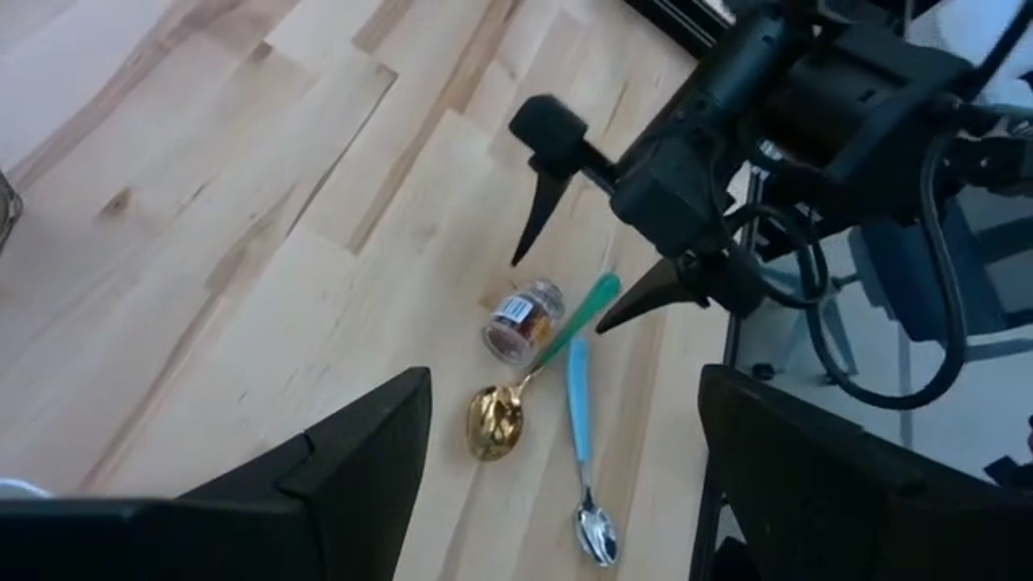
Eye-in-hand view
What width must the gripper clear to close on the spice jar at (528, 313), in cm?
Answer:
3.9
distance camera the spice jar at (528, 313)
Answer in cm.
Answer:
34.7
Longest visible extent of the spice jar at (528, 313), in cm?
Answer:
6.5
